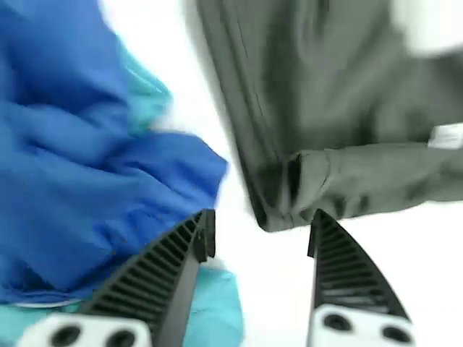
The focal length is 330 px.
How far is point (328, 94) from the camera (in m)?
0.18
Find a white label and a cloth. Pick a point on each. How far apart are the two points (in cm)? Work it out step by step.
White label: at (445, 136), depth: about 18.8 cm
Cloth: at (90, 191), depth: about 14.9 cm
Difference in the image plane: about 19.0 cm
Depth difference = 18.8 - 14.9 = 3.9 cm
Total distance = sqrt(difference in the image plane^2 + depth difference^2) = sqrt(19.0^2 + 3.9^2) = 19.4 cm
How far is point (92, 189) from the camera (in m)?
0.15
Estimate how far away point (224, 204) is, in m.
0.21
